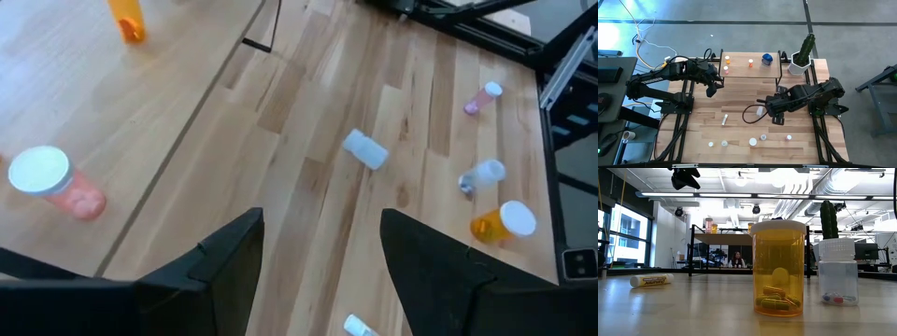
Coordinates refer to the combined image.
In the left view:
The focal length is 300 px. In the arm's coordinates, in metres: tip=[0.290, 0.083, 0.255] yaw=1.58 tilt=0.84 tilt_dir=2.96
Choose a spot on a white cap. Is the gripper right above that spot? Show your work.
White cap: pixel (52, 182)
Spot straight below the gripper: (263, 293)
Offset right in the picture ≈ -0.128 m
Offset up in the picture ≈ 0.032 m
Picture right, in the arm's axes = (cos(yaw), sin(yaw)) = (cos(1.58), sin(1.58)) = (-0.009, 1.000)
Picture up, in the arm's axes = (-sin(yaw), cos(yaw)) = (-1.000, -0.009)
Move = offset right × picture right + offset up × picture up = -0.128 × (-0.009, 1.000) + 0.032 × (-1.000, -0.009) = (-0.031, -0.128) m
New position = tip + move = (0.290, 0.083) + (-0.031, -0.128) = (0.259, -0.045) m
Length of the move = √((-0.031)² + (-0.128)²) = 0.132 m
Lined up (within 0.02 m)? 0.132 ≥ 0.02, so no
